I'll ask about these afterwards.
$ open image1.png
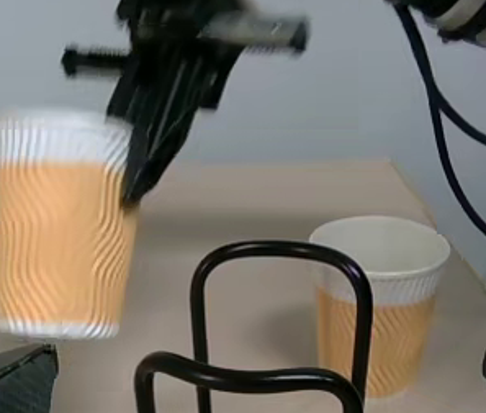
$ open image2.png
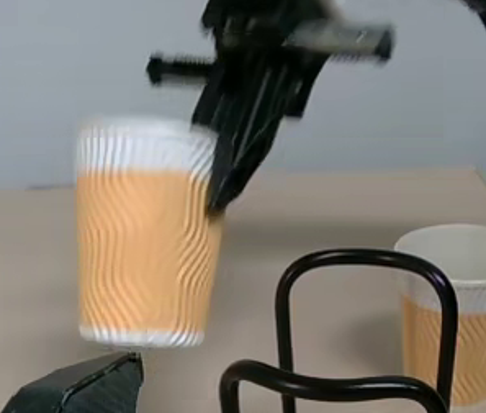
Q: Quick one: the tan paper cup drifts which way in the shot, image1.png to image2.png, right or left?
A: right
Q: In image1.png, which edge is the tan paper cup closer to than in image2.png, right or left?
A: left
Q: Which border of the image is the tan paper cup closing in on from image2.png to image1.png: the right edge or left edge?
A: left edge
